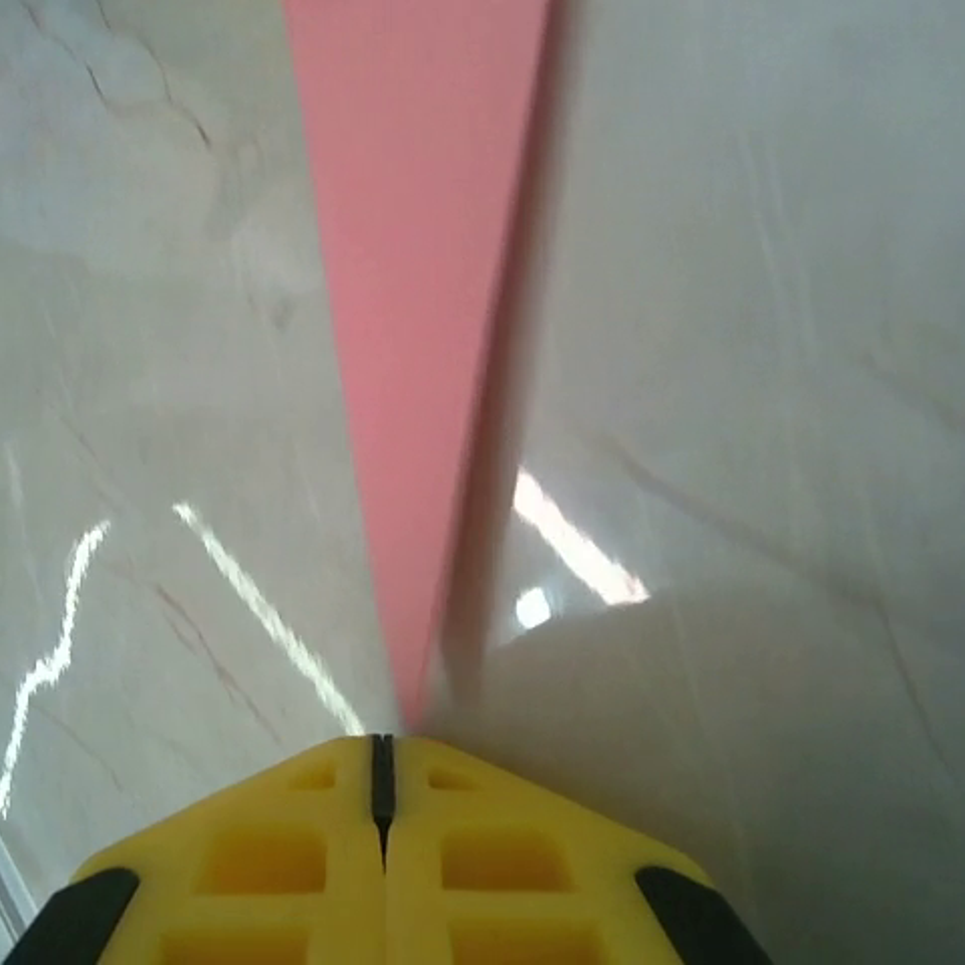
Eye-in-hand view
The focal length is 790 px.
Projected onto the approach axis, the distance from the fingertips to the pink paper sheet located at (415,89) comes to 2.5 cm.
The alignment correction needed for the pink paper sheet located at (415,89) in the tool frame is 0.3 cm right and 7.3 cm up.
